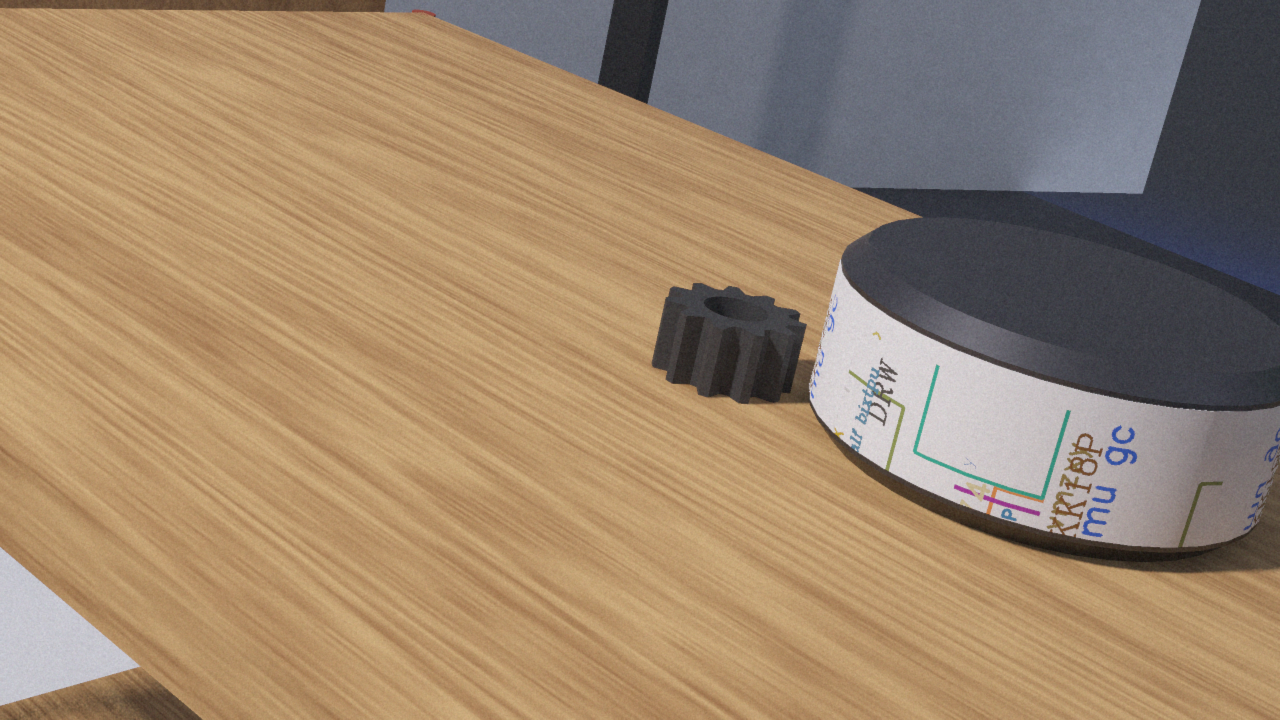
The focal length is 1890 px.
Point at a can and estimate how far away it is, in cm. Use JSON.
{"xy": [1050, 389], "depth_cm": 30.4}
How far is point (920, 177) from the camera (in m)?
5.39
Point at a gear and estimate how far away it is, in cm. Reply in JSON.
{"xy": [728, 343], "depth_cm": 35.1}
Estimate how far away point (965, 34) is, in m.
5.27
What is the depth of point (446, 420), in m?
0.32
